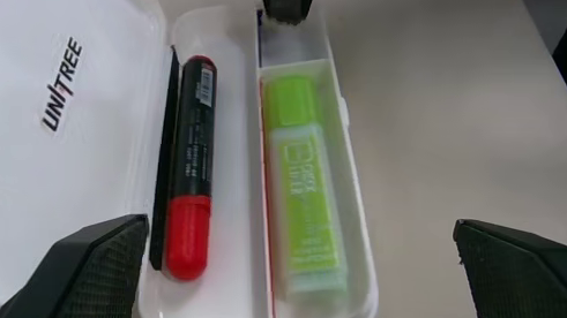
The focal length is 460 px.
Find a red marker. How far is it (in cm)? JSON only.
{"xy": [188, 213], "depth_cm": 17.5}
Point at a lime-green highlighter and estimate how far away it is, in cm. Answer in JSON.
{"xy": [310, 263], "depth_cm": 16.2}
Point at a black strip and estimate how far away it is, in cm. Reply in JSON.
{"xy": [171, 107], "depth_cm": 21.8}
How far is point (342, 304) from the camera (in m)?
0.156
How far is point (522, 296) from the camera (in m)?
0.077
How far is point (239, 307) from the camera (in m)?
0.165
